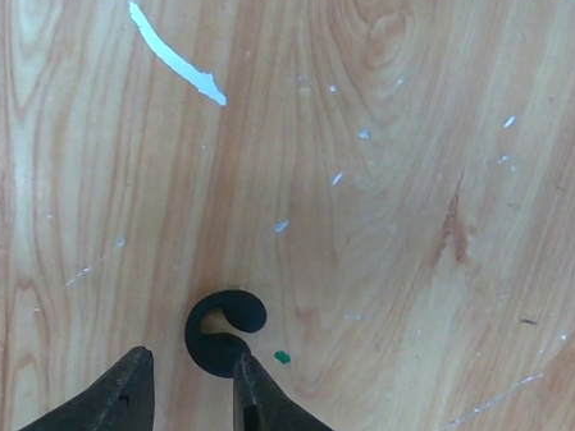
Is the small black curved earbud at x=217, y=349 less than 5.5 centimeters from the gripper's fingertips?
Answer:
Yep
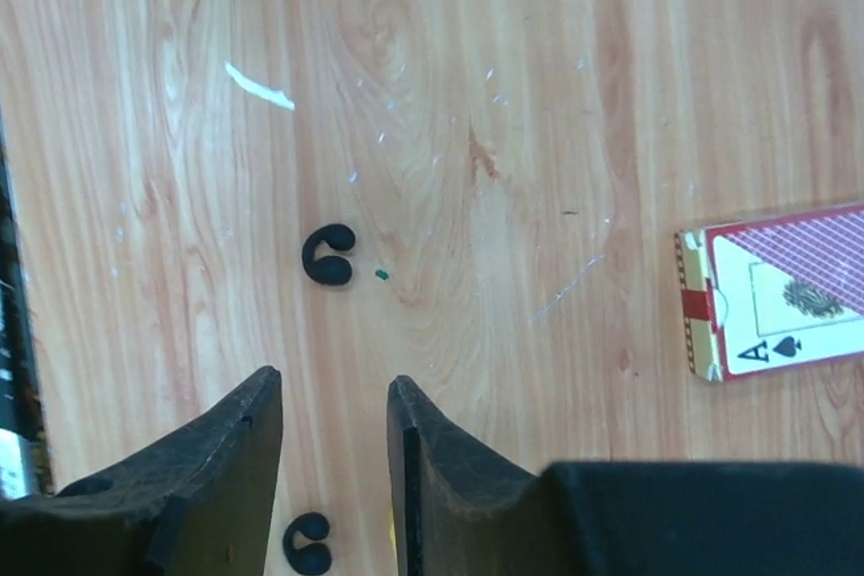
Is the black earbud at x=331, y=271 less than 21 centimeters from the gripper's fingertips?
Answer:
Yep
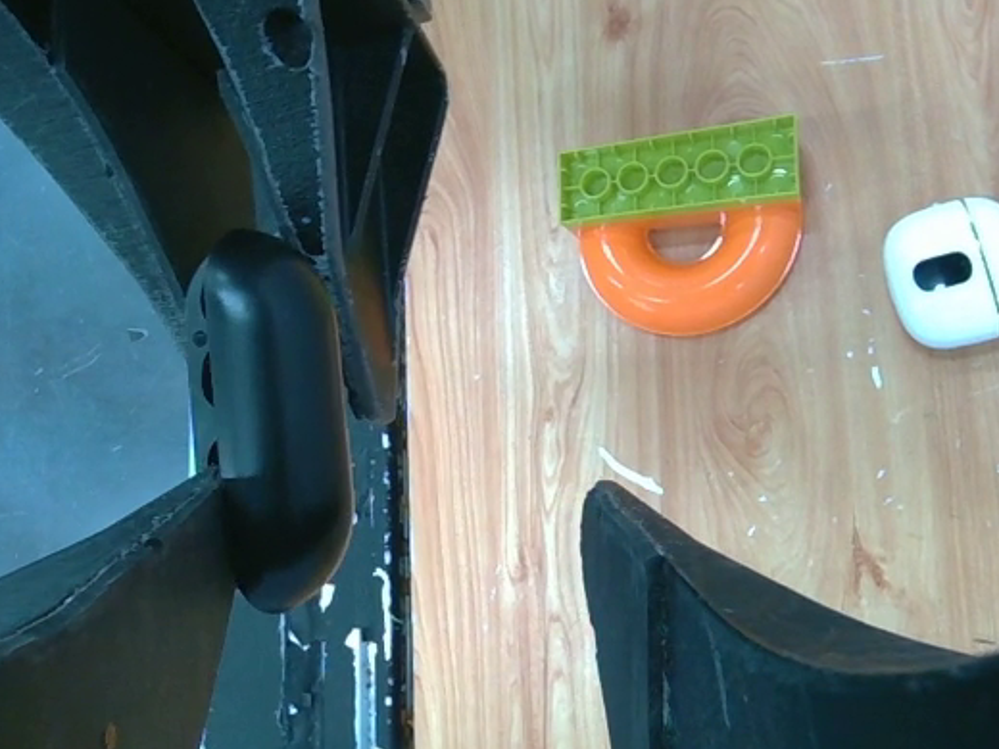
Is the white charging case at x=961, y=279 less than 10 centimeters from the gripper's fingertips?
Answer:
Nope
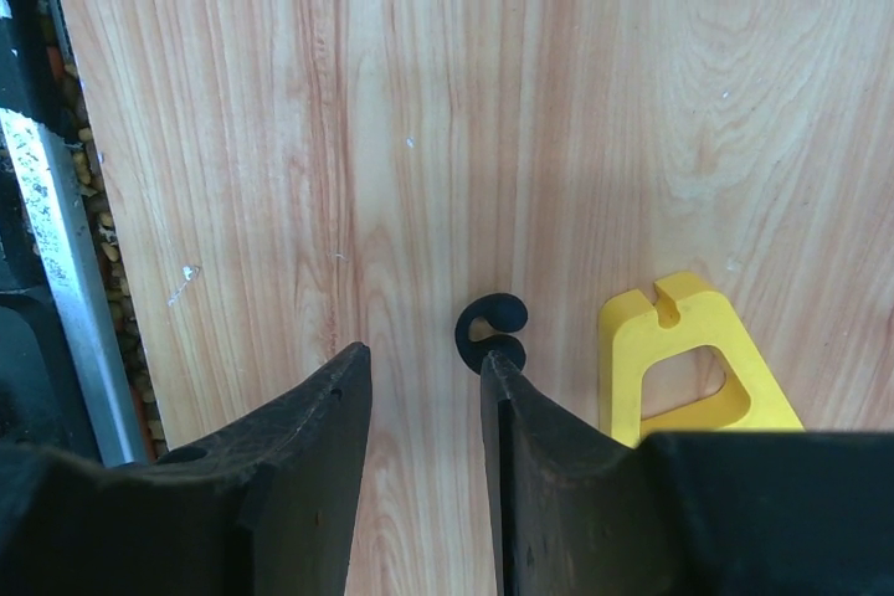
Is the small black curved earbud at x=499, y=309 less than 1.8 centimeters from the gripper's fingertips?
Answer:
Nope
